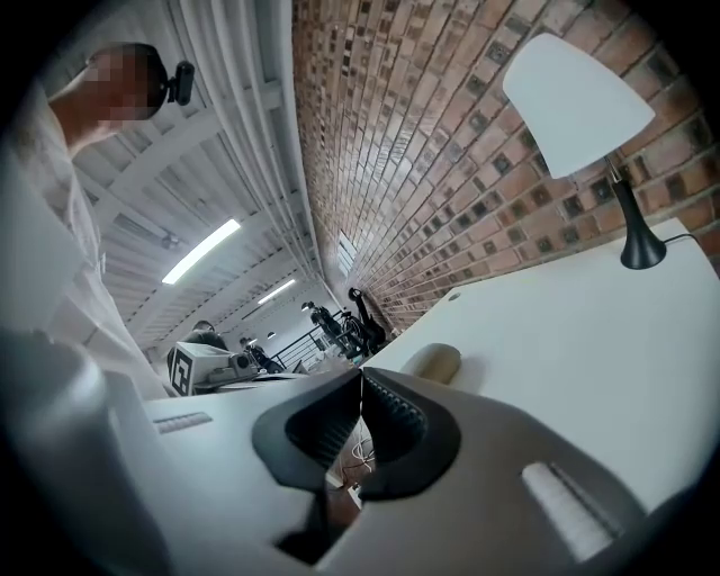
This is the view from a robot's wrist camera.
From where this photo was taken, how far away is the small case? Use mm. Number only. -> 279
For the log: distance between the spot at pixel [304, 168] and the spot at pixel [416, 323]? Use mm. Number only. -> 1724
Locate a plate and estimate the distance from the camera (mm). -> plate not found
Please tell me whether the spot at pixel [462, 230] or the spot at pixel [313, 338] is farther from the camera. -> spot at pixel [313, 338]
